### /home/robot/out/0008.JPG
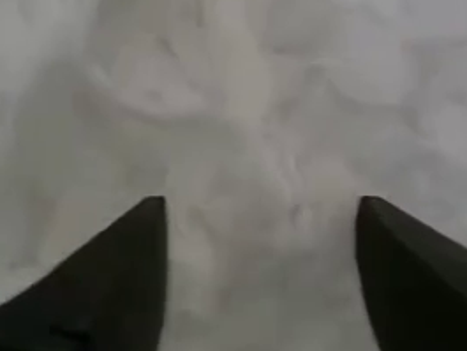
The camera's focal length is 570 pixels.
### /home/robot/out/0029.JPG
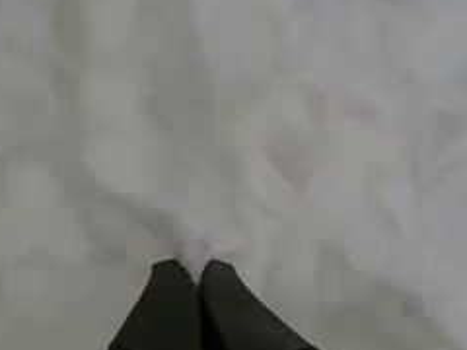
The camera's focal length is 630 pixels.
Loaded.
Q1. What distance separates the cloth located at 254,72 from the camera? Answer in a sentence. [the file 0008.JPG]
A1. Looking through the camera, the cloth located at 254,72 is about 0.134 m away.

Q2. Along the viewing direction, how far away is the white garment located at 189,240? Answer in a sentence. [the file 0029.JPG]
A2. The distance between the lens and the white garment located at 189,240 is 0.148 m.

